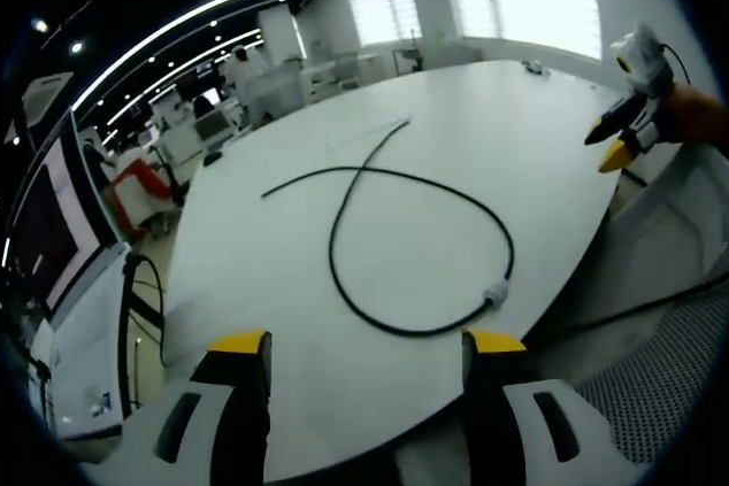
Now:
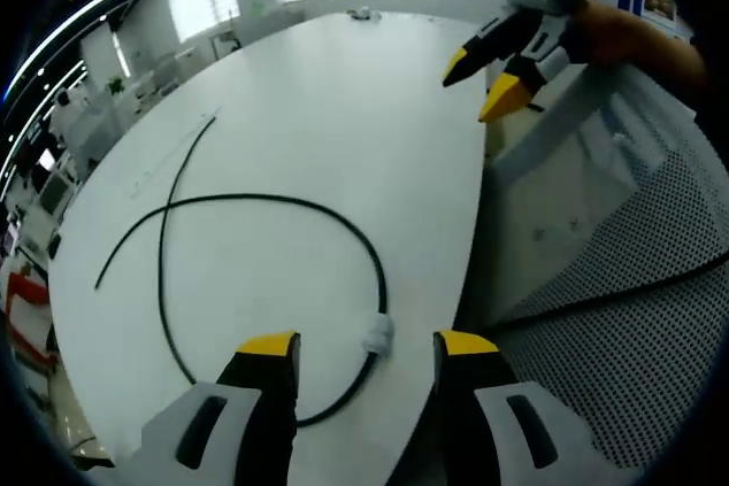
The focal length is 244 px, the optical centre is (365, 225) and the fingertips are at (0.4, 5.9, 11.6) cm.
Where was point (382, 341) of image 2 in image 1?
[499, 295]
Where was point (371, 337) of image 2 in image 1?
[493, 289]
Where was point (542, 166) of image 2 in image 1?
[638, 228]
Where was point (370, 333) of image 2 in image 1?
[493, 287]
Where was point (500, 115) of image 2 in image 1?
[611, 169]
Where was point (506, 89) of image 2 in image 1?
[616, 149]
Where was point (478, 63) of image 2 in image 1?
[609, 131]
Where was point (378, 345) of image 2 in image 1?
[496, 296]
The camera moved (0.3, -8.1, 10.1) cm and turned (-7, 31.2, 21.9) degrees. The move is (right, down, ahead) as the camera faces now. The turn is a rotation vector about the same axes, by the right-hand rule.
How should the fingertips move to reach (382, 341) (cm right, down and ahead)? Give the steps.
Same point in image 1: (499, 295)
Lens distortion: too large to triangulate
Depth: about 17.5 cm
Right of the camera: about 1.3 cm
Down from the camera: about 9.1 cm
Offset = (right, down, depth) - fingertips = (1.3, 9.1, 17.5) - (0.4, 5.9, 11.6) = (0.9, 3.2, 5.9) cm
Would the fingertips close on that exact spot? no
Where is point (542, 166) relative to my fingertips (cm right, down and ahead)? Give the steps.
Same point in image 1: (638, 228)
Lens distortion: too large to triangulate
Depth: about 21.1 cm
Right of the camera: about 19.4 cm
Down from the camera: about -6.6 cm
Offset = (right, down, depth) - fingertips = (19.4, -6.6, 21.1) - (0.4, 5.9, 11.6) = (19.0, -12.5, 9.5) cm
Would the fingertips close on that exact spot? no
